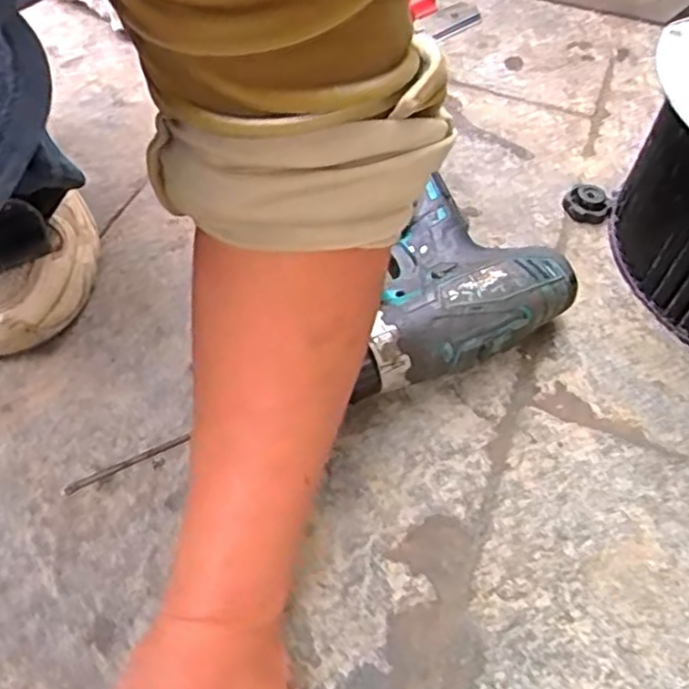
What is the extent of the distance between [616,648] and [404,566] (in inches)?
4.41

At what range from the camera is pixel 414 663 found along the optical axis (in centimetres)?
33.6

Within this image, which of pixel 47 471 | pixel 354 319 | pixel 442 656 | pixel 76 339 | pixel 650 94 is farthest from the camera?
pixel 650 94

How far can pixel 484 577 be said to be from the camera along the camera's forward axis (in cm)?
36.2

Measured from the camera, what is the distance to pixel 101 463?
0.387 m

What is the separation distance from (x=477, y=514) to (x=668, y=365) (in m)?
0.170

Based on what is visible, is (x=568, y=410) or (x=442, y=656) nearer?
(x=442, y=656)

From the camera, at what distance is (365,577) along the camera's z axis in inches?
14.12

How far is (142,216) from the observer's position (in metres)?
0.495

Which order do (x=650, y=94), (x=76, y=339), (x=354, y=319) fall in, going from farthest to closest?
(x=650, y=94) > (x=76, y=339) > (x=354, y=319)

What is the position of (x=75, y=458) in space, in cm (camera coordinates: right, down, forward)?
(-15.1, 6.4, 38.7)

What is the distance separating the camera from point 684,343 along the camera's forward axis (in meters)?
0.455

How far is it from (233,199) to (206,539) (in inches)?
5.65

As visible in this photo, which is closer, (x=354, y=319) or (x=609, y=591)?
(x=354, y=319)

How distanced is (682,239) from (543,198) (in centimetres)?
12.6

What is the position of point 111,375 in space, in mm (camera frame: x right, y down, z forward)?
(-141, 19, 417)

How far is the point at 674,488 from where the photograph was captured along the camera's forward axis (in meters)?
0.396

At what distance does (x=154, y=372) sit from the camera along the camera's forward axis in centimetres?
41.9

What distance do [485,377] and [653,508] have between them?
119mm

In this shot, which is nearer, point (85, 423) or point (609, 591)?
point (609, 591)

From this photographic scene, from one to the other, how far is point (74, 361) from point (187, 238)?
118 millimetres

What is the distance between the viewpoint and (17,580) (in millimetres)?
348

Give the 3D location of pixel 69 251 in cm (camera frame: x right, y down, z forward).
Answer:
(-17.4, -5.9, 43.3)
